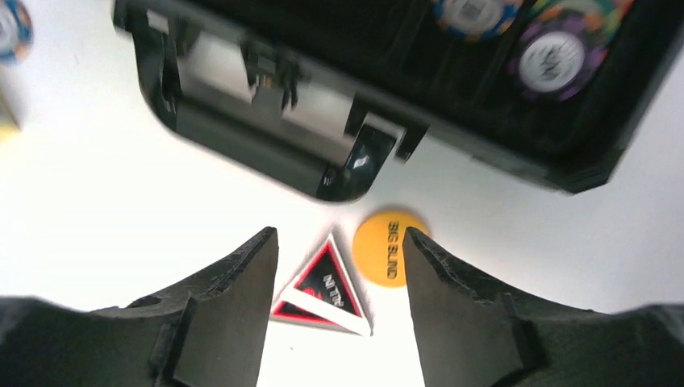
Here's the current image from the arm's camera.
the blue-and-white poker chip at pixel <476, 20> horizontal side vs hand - right
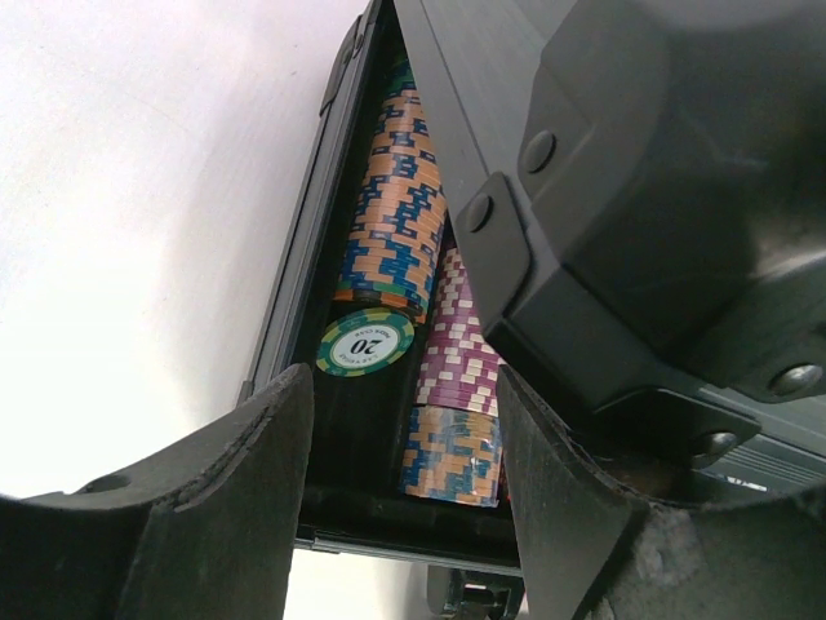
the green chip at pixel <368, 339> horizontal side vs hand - left
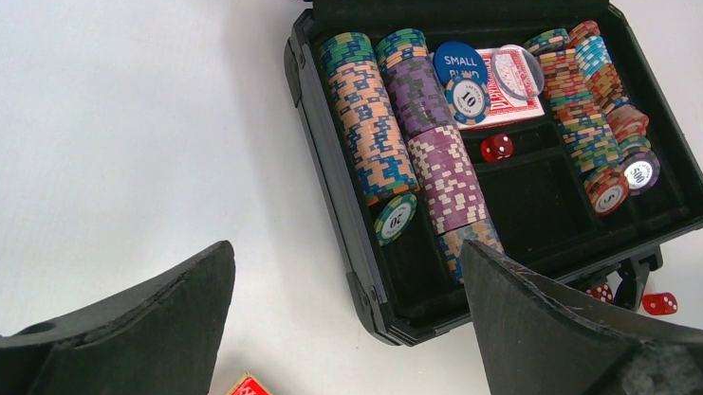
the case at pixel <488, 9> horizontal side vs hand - right
